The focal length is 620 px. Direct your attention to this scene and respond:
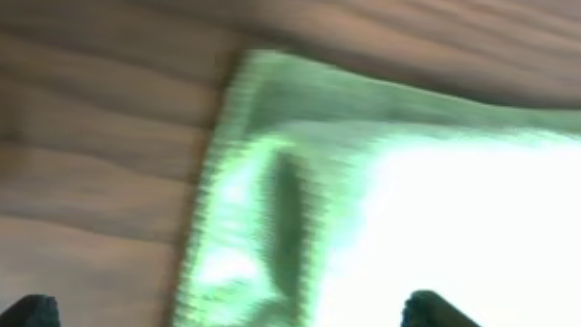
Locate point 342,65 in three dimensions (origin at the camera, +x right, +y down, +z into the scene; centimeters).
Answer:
(1.4, -2.7, 16.9)

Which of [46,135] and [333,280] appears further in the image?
[333,280]

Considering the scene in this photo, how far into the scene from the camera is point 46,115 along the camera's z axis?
11.9 centimetres

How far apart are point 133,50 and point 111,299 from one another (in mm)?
56

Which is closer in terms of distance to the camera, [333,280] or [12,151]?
[12,151]

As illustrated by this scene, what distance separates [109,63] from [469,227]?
0.417ft

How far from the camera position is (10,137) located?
11.6cm

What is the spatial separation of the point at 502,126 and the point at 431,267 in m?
0.056

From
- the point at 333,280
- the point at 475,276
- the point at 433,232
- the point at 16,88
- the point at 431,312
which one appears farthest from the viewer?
the point at 475,276

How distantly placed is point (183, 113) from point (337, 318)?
0.071m

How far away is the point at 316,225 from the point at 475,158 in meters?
0.066

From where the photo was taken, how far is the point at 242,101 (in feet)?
0.492

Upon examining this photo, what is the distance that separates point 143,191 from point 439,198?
9.2 cm

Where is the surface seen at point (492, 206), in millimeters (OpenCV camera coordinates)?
(64, 13, 209)

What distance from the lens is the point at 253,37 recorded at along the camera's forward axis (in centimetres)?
14.8

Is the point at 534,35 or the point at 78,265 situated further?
the point at 534,35

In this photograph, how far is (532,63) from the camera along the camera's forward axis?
0.228 metres

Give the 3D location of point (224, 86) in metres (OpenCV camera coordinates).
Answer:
(-0.016, -0.018, 0.146)

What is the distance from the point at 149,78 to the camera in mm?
132

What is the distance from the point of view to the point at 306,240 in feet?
0.520

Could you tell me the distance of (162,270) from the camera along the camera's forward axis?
145 mm

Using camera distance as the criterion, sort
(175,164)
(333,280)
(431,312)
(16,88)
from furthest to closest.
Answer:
1. (333,280)
2. (175,164)
3. (16,88)
4. (431,312)

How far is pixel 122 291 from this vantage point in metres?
0.139
